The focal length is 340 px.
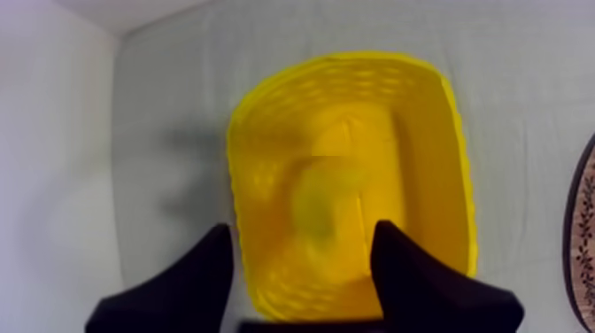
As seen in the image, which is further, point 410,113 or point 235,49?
point 235,49

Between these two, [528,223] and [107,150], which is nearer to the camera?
[528,223]

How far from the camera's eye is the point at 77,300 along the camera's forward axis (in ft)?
1.182

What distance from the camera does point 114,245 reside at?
1.413 ft

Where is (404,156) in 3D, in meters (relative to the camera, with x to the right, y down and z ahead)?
(0.111, -0.013, 0.344)

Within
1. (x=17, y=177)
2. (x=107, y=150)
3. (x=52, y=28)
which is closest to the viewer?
(x=17, y=177)

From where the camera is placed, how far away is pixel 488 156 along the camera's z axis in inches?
13.11

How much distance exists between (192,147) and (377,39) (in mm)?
256

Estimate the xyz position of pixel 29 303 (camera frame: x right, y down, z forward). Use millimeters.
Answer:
(-317, 159, 290)

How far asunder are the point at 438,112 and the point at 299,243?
18.9 centimetres

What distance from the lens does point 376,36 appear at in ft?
1.206

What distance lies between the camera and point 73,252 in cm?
37.0

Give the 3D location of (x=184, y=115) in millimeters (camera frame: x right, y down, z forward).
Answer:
(-142, -68, 413)

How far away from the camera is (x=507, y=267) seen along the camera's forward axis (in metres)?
0.319

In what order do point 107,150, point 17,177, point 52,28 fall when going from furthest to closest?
point 107,150, point 52,28, point 17,177

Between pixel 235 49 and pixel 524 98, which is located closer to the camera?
pixel 524 98

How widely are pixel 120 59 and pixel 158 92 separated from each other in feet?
0.330

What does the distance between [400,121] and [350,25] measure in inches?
5.18

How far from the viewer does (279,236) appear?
329 mm

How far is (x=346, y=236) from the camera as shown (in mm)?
349

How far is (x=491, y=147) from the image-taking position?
33.2 centimetres

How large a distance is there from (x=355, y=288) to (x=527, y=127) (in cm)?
26.3

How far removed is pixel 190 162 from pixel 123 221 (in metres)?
0.138
